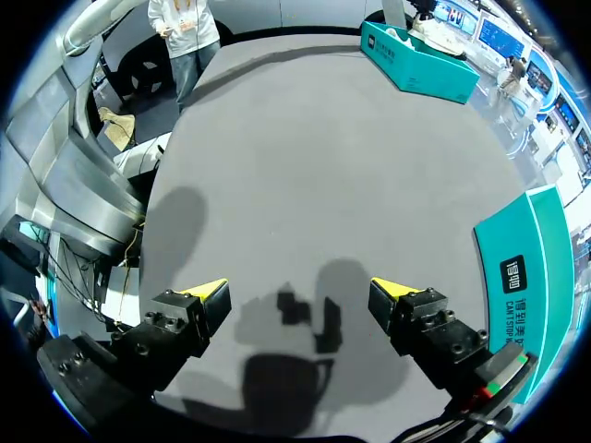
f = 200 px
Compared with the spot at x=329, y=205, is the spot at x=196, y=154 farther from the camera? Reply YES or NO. YES
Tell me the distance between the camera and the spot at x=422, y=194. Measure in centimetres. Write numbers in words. Twenty-nine centimetres
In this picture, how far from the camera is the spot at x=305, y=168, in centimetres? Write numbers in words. Thirty-two centimetres
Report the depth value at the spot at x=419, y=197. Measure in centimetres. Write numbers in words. Twenty-eight centimetres
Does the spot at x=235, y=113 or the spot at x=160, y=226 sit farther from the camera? The spot at x=235, y=113
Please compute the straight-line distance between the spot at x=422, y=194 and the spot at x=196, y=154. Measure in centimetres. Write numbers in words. Forty-three centimetres
